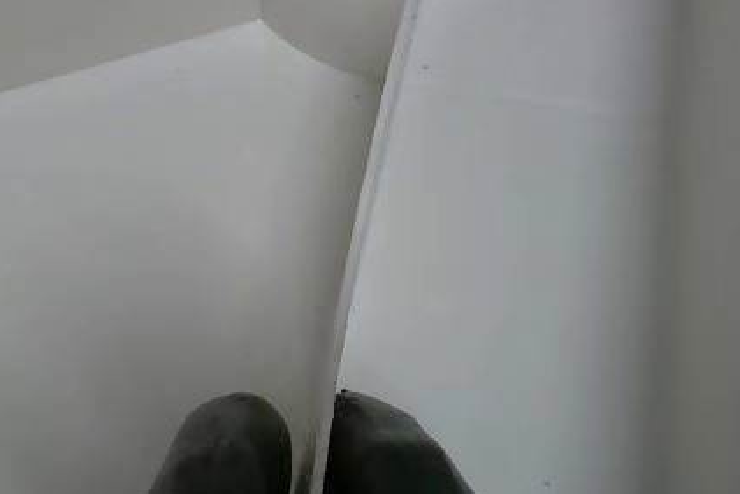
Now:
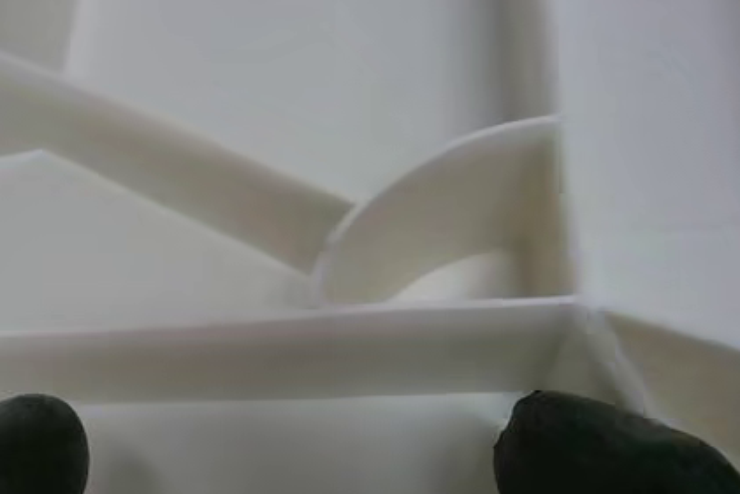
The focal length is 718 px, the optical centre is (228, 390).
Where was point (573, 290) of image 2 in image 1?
moved
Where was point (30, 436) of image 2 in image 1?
on the gripper
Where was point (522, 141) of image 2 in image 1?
moved
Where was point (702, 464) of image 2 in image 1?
on the gripper
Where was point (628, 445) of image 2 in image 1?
on the gripper
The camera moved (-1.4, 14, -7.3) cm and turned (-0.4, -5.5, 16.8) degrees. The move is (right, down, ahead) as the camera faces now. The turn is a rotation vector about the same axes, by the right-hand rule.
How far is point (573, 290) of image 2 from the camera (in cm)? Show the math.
Same point in image 1: it moved, so can't triangulate
Depth by eye ≈ 10.0 cm
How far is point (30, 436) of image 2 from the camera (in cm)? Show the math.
Same point in image 1: it moves with the camera, so can't triangulate
Depth by eye ≈ 8.8 cm
